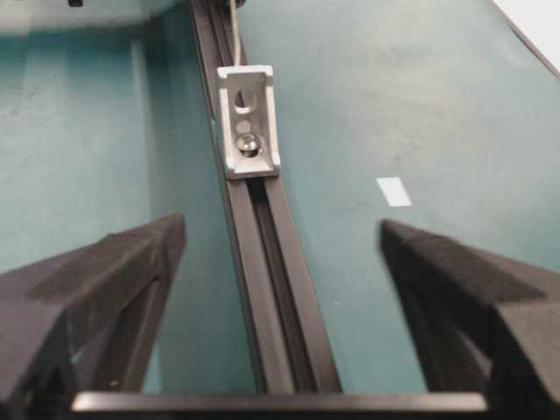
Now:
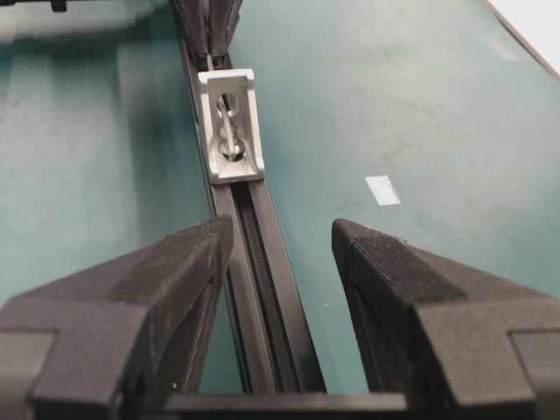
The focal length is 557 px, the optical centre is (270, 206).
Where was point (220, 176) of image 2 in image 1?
[236, 171]
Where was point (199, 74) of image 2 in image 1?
[219, 69]
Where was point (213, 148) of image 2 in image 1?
[230, 143]
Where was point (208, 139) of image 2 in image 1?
[225, 134]
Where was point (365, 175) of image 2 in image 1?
[376, 176]
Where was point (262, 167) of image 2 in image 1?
[277, 163]
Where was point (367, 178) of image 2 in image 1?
[378, 179]
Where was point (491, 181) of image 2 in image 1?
[502, 185]
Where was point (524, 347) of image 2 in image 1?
on the gripper
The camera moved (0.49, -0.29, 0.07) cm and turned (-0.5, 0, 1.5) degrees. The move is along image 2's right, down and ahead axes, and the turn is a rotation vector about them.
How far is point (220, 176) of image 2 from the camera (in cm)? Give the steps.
Match in image 1: (236, 171)
Lens distortion: small
With the camera's turn undone = (236, 171) rotated by (0.5, 0, -1.5) degrees = (235, 167)
Shift in x = 235 - 220 = 15 px
Pixels from centre = 235 - 270 = -35 px
Depth = (focal length × move right - pixels from centre × move ahead) / shift = (557 × 0.49 - (-35) × 0.07) / 15 = (272.93 - (-2.45)) / 15 = 275.38 / 15 = 18.4 cm
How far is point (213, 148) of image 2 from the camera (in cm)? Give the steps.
Match in image 1: (230, 143)
Lens distortion: small
With the camera's turn undone = (230, 143) rotated by (0.5, 0, -1.5) degrees = (228, 139)
Shift in x = 228 - 213 = 15 px
Pixels from centre = 228 - 270 = -42 px
Depth = (focal length × move right - pixels from centre × move ahead) / shift = (557 × 0.49 - (-42) × 0.07) / 15 = (272.93 - (-2.94)) / 15 = 275.87 / 15 = 18.4 cm
